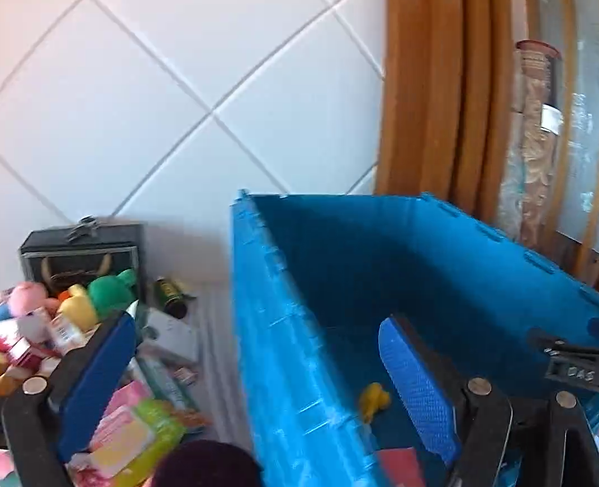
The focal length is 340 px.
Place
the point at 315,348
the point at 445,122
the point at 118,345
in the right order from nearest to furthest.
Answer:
1. the point at 118,345
2. the point at 315,348
3. the point at 445,122

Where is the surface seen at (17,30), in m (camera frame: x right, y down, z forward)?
(-0.605, -0.465, 0.448)

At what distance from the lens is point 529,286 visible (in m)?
0.424

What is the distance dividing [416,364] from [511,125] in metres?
1.216

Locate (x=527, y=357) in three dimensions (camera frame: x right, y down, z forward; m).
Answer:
(0.342, 0.170, 0.407)

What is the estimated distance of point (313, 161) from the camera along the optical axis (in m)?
0.873

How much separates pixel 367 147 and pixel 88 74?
2.419ft

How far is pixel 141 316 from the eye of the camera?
0.535 metres

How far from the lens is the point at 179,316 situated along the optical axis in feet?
2.302

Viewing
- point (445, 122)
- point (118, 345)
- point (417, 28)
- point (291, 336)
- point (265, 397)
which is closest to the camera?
point (118, 345)

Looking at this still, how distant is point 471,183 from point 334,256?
55.8 centimetres

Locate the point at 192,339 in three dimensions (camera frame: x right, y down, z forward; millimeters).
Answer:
(-193, 179, 596)

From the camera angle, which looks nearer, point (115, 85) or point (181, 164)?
point (115, 85)

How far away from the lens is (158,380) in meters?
0.466

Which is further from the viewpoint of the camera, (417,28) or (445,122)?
(445,122)

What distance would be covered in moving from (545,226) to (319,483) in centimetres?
148.5

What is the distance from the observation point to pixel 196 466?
30.6 centimetres

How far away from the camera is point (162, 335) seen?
54.5 centimetres

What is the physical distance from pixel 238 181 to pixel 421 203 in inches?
16.82

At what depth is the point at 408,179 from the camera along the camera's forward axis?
2.887ft

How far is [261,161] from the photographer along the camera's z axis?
2.681ft

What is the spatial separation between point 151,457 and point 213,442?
0.086m

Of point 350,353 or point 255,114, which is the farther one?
point 255,114
